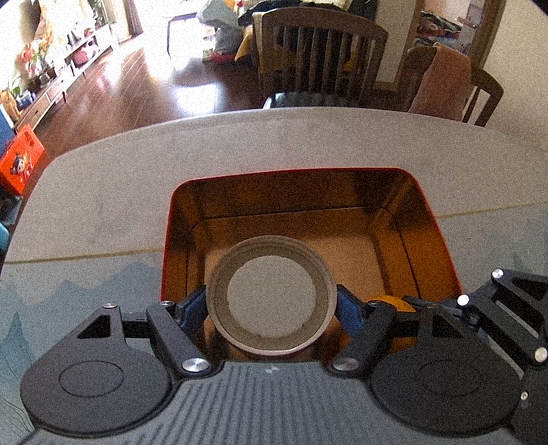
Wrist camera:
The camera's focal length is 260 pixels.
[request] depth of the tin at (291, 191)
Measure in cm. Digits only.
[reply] 20.3
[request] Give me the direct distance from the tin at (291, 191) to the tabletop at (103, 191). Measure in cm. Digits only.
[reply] 22.1
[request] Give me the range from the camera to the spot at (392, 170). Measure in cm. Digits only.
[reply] 18.8
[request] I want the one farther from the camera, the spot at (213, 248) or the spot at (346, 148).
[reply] spot at (346, 148)
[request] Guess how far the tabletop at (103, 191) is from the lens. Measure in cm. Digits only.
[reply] 25.4
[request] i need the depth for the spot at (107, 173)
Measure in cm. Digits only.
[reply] 26.9
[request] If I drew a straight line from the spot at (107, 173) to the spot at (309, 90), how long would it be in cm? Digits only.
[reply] 89.1
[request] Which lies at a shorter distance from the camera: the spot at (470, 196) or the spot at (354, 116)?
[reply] spot at (470, 196)
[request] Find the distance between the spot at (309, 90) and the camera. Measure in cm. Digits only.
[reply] 92.3
